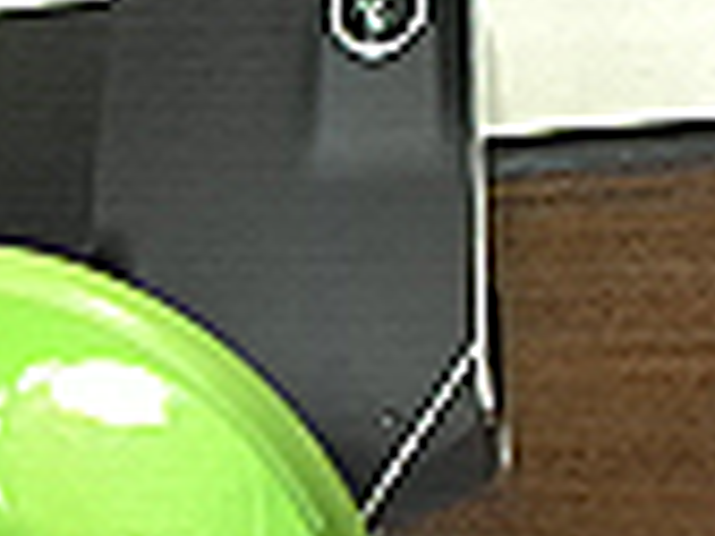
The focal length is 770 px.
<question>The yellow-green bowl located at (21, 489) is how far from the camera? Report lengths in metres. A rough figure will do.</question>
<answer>0.16</answer>
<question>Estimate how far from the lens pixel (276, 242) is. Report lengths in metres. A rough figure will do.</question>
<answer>0.45</answer>
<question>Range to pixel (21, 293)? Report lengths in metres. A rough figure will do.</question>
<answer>0.12</answer>
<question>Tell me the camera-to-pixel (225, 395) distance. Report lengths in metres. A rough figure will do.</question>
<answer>0.12</answer>
